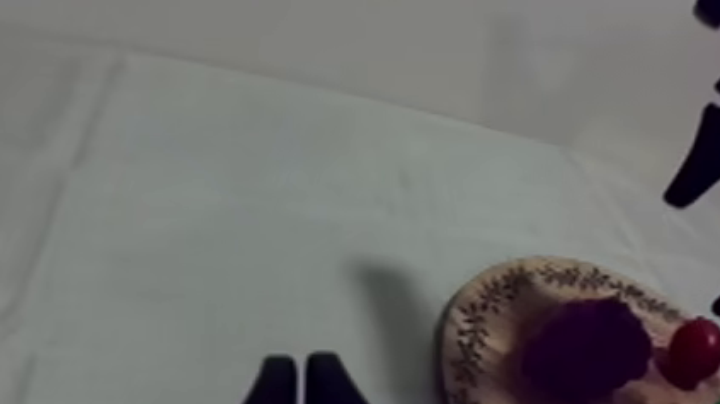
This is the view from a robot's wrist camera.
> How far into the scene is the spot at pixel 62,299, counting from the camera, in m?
Approximately 0.346 m.
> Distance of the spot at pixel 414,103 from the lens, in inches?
The spot at pixel 414,103 sits about 28.4 in away.
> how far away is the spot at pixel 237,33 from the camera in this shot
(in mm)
Close to 647 mm.
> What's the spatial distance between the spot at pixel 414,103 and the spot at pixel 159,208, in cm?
~35.8 cm
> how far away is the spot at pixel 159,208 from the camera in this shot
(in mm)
Approximately 446 mm.
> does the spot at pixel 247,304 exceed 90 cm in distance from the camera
No.
